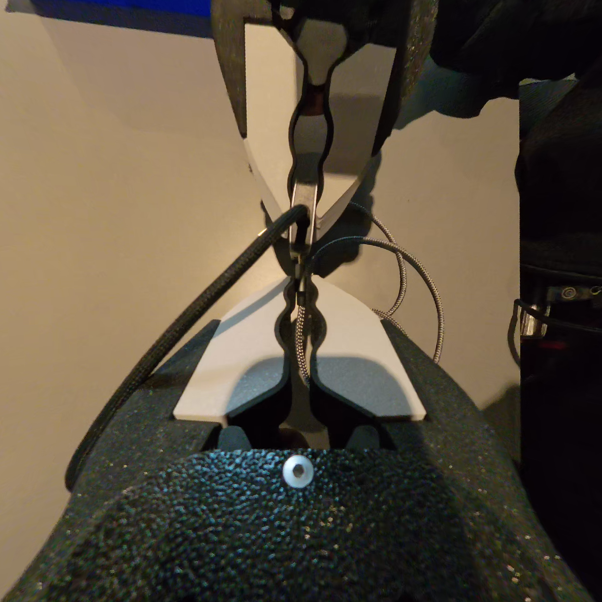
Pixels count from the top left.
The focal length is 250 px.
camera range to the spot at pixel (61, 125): 23.6 centimetres
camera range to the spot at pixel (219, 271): 22.0 centimetres
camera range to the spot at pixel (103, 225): 22.3 centimetres
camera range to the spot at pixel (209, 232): 22.5 centimetres
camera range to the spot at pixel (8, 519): 18.8 centimetres
